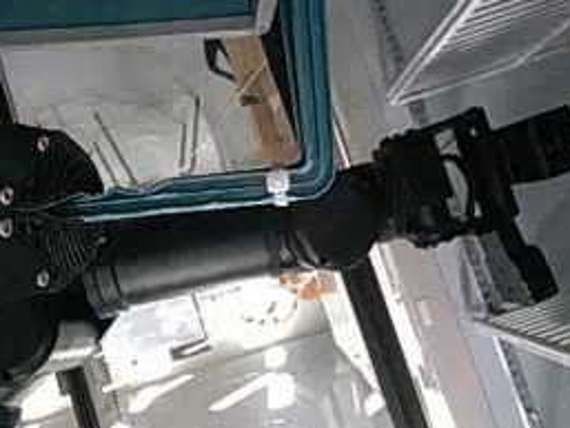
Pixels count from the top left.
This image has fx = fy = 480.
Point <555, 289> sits 0.417 meters from the camera.
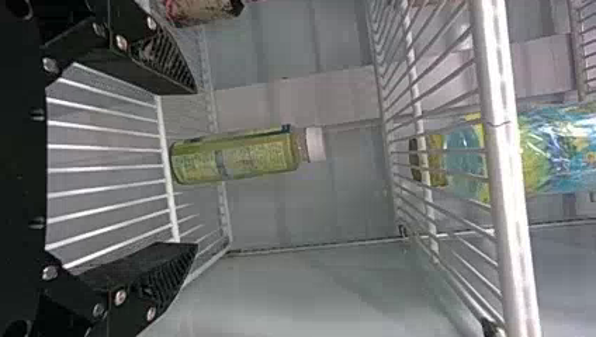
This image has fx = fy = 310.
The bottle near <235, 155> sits 0.340 meters from the camera.
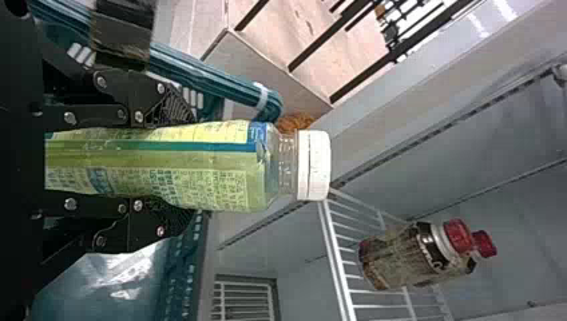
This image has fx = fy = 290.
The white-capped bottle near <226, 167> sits 0.147 meters from the camera.
